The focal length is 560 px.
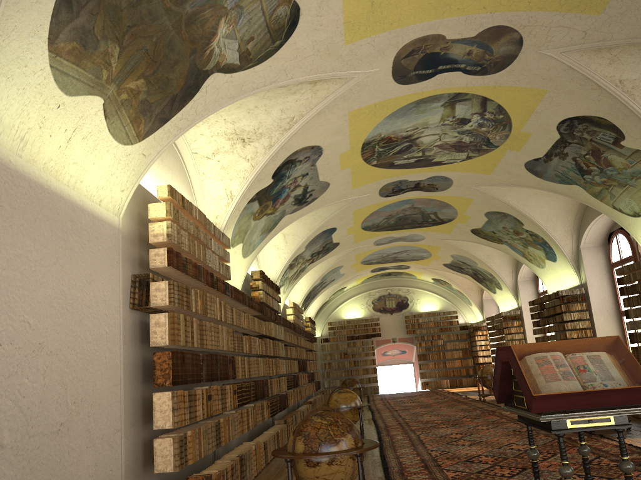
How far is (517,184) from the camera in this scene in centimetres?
1695

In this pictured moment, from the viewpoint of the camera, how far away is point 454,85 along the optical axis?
11750mm

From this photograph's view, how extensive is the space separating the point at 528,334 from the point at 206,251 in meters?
20.7

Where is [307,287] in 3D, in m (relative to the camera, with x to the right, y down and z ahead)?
(-0.66, 1.79, 27.42)

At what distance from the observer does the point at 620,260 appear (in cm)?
1821

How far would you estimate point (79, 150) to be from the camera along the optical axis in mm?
6425

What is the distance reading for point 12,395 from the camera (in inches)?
196

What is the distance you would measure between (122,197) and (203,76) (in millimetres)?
2068

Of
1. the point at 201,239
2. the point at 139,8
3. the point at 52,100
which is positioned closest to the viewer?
the point at 52,100

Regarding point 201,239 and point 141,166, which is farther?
point 201,239

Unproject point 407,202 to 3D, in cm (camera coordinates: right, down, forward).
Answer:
(313, -177, 2002)

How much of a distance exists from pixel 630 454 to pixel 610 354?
440cm

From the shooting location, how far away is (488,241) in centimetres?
2364

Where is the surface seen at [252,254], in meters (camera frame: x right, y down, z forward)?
(-1.89, 0.08, 15.44)

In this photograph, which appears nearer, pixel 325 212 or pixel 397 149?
pixel 397 149

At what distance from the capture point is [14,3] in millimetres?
4786

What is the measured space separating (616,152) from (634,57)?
10.4 ft

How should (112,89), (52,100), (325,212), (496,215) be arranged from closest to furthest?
(52,100) → (112,89) → (325,212) → (496,215)

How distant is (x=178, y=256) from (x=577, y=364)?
5.62 meters

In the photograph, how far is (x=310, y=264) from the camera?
23.3 meters

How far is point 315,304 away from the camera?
35088 mm

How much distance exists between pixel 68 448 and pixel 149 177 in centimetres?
487

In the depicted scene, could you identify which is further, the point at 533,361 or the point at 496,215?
the point at 496,215
